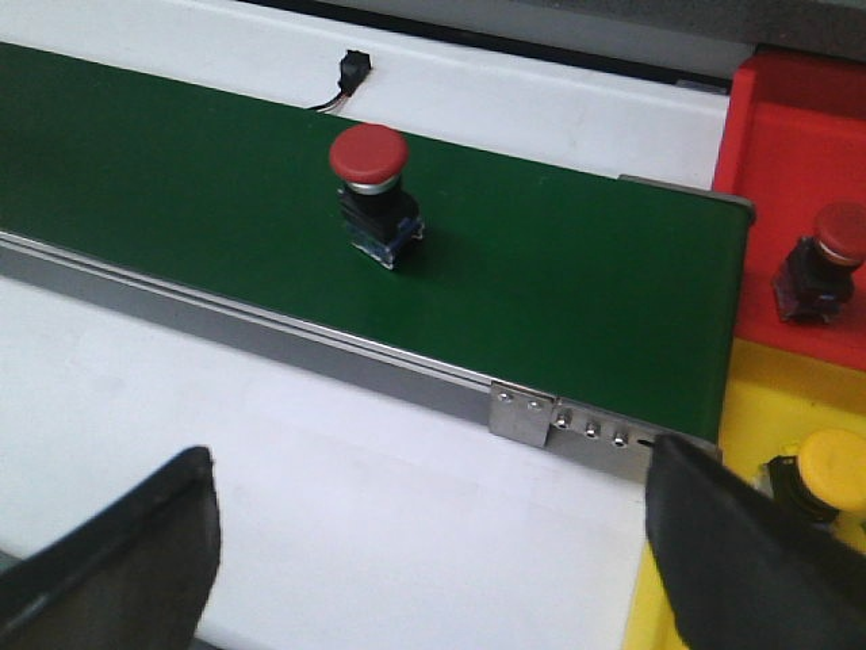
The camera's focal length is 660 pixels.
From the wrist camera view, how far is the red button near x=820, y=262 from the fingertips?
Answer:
13.2 inches
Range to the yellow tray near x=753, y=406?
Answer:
15.3 inches
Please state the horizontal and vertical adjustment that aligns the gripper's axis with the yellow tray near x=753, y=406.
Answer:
right 7.2 inches and down 4.7 inches
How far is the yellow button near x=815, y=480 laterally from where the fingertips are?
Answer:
right 6.5 inches
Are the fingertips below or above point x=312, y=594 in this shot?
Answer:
above
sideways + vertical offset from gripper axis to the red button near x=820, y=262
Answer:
right 8.3 inches and down 1.4 inches
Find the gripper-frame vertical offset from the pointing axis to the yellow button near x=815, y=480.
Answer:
down 4.1 inches
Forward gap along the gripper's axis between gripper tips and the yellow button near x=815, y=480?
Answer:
6.1 inches
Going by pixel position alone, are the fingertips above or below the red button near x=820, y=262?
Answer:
below
